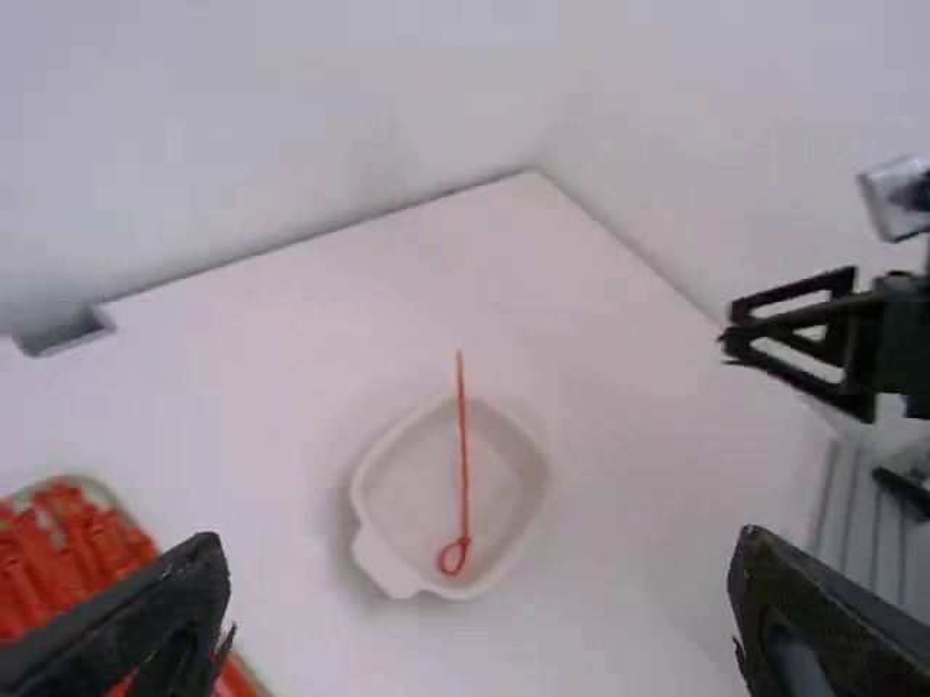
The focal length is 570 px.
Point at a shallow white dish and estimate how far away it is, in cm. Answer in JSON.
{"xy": [404, 490], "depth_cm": 49.6}
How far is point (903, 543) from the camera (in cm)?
72.5
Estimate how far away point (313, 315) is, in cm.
58.3
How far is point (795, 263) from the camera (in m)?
0.862
